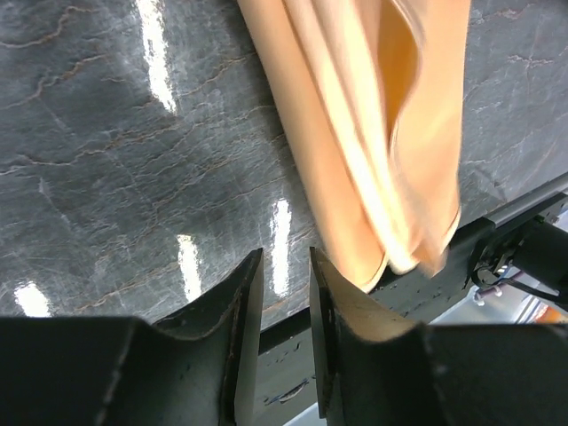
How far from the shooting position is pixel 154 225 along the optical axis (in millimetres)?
130

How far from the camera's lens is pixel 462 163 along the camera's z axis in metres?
0.248

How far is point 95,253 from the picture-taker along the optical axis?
0.122 meters

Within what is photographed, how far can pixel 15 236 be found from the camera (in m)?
0.104

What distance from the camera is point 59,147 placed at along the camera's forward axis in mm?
99

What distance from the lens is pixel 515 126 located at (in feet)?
0.877

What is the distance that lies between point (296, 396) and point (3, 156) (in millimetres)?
261

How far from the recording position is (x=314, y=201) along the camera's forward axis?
159mm

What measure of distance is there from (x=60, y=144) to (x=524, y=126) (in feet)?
1.037

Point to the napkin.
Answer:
(355, 133)

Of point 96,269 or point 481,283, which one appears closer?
point 96,269

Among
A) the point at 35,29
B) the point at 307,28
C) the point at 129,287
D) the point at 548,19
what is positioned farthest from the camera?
the point at 548,19

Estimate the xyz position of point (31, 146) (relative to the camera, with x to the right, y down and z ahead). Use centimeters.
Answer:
(-7.1, -1.9, 9.5)

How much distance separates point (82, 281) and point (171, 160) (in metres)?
0.055

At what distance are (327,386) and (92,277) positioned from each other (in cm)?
9.3

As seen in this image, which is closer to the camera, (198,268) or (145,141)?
(145,141)

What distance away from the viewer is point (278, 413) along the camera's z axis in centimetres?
27.5

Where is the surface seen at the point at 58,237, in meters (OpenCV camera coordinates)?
(-0.075, 0.007, 0.112)
